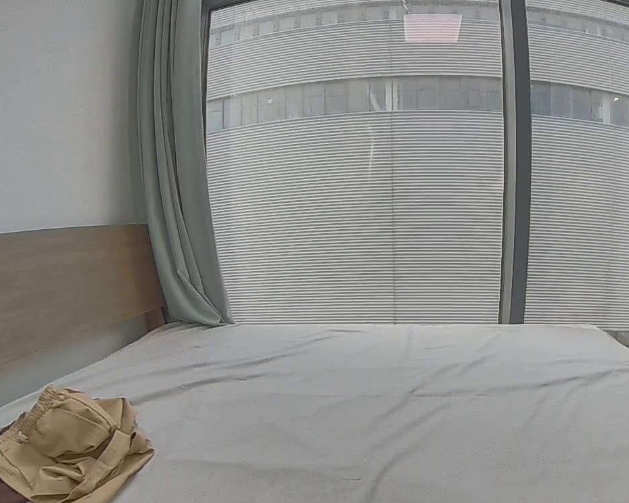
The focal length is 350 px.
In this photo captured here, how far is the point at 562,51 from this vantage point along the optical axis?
1.255 meters

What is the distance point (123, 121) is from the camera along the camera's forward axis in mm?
1635

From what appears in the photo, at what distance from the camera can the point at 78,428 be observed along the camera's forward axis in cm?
51.3

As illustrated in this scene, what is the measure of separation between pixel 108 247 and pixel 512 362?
155.9 cm

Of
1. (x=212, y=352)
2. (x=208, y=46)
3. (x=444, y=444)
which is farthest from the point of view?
(x=208, y=46)

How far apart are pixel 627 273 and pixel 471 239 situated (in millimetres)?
746

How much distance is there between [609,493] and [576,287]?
1.191 m

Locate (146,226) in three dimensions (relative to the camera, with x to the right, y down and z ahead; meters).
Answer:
(-0.784, -0.139, 1.647)

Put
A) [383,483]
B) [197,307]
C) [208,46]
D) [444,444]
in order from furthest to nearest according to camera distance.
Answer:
[208,46] > [197,307] > [444,444] > [383,483]

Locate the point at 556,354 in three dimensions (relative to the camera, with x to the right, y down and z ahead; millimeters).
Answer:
(757, 294, 892)

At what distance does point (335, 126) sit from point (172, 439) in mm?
1396

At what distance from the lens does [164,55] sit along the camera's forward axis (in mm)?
1558

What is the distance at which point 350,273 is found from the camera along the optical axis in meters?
1.595

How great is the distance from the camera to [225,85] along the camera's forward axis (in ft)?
5.704

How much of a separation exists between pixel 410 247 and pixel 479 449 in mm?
1118

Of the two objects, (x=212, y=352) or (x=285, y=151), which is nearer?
(x=212, y=352)

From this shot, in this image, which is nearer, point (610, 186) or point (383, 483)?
point (383, 483)

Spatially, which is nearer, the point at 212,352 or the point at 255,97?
the point at 212,352

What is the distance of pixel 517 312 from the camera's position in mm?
1290

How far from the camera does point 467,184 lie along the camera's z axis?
1.465m

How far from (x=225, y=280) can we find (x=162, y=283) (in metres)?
0.301

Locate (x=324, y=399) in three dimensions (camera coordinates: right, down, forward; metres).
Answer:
(0.015, 0.332, 0.751)

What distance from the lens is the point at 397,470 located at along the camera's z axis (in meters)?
0.460
